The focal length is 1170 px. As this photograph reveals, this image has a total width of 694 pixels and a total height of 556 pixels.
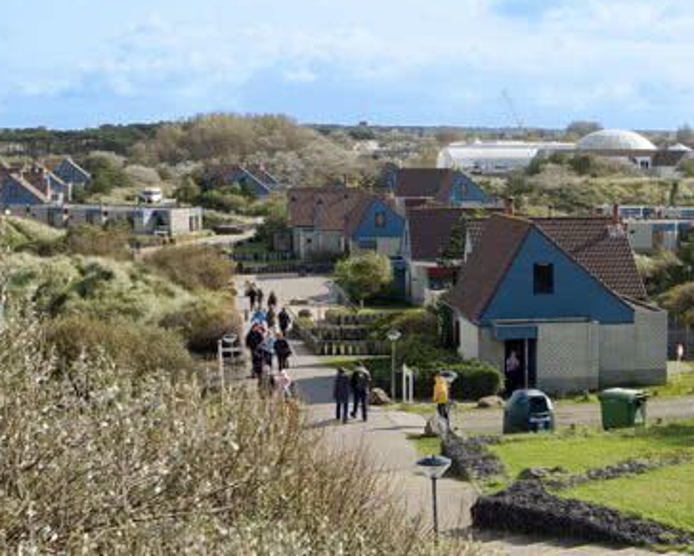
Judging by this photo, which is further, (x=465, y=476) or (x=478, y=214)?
(x=478, y=214)

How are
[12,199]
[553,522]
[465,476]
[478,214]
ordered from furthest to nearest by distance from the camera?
1. [12,199]
2. [478,214]
3. [465,476]
4. [553,522]

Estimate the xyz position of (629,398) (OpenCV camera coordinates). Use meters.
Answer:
(6.36, 2.71, 26.18)

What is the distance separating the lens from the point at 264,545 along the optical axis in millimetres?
8000

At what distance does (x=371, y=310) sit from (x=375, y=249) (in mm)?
14005

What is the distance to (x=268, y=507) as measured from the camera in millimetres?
11425

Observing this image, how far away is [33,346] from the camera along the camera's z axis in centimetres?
1144

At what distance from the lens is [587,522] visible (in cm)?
1716

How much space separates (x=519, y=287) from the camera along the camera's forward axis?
108ft

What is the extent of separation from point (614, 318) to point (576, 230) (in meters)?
3.27

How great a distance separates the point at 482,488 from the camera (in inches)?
799

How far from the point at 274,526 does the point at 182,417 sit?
6.40ft

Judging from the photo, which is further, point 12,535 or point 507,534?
point 507,534

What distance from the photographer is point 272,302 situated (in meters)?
43.4

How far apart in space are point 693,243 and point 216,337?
22.7m

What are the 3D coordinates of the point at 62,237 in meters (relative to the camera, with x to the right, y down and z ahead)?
(-12.50, -1.75, 51.93)

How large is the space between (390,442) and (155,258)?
954 inches

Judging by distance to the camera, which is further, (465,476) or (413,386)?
(413,386)

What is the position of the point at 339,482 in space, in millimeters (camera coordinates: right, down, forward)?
(-85, 2259, 12868)

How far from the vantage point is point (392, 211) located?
60841 millimetres

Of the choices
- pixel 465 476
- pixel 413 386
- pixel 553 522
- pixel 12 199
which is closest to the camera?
pixel 553 522

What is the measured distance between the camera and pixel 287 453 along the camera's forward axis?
1283 centimetres

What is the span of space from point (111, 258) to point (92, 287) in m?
6.12
